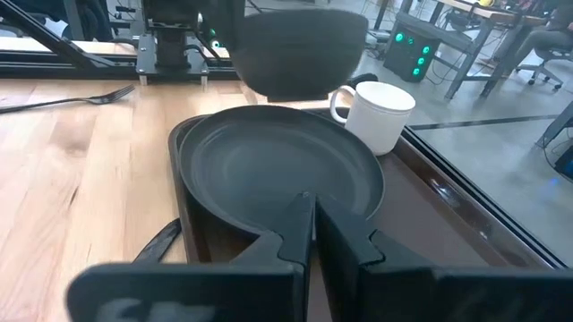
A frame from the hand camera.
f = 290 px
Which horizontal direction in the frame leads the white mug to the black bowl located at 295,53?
left
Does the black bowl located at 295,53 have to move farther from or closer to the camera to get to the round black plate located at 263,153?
farther
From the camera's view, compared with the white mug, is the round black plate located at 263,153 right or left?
left
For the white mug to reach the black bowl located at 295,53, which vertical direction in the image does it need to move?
up
